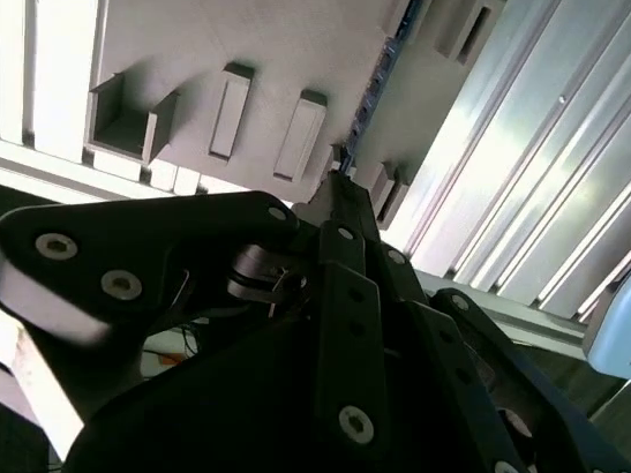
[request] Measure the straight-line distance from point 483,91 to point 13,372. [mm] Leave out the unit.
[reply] 280
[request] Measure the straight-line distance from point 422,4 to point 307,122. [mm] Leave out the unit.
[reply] 91
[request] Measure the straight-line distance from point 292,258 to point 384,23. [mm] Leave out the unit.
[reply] 190
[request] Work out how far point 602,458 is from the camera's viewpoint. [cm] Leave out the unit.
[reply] 8.9
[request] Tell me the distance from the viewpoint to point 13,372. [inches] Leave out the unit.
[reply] 3.1
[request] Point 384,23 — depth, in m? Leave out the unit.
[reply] 0.252
